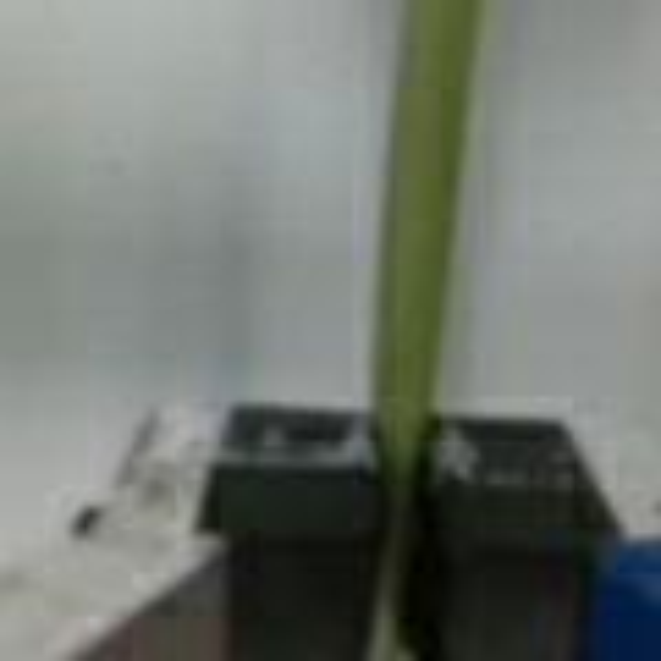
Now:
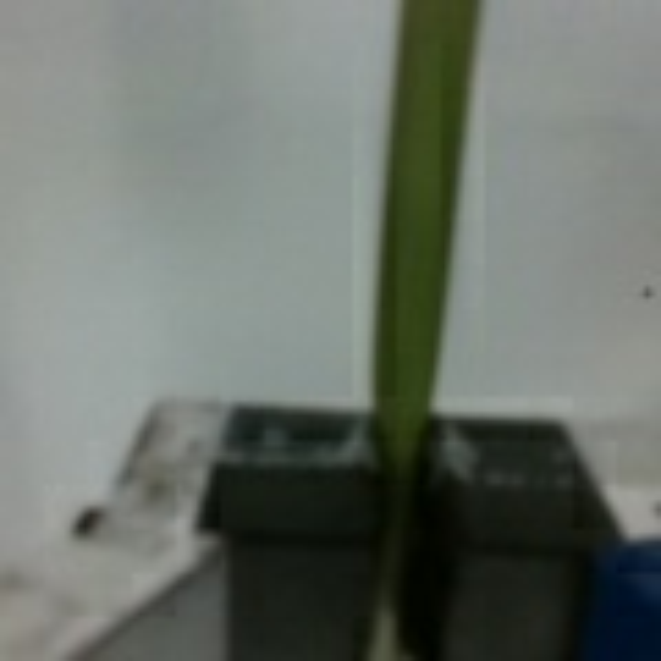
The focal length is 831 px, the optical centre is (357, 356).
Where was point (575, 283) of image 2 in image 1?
out of view
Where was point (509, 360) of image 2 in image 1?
out of view
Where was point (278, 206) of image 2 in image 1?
out of view
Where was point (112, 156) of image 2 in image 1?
out of view
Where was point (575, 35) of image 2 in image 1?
out of view
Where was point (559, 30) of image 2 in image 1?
out of view
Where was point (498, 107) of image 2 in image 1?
out of view
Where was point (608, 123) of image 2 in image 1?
out of view
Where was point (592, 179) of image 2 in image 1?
out of view
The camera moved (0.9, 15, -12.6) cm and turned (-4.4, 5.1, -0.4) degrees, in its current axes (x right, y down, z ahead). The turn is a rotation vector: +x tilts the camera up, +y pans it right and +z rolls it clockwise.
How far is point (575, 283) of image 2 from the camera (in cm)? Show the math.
Same point in image 1: out of view, so can't triangulate
Estimated depth ≈ 30.8 cm
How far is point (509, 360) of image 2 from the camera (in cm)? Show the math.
Same point in image 1: out of view, so can't triangulate
Estimated depth ≈ 32.3 cm
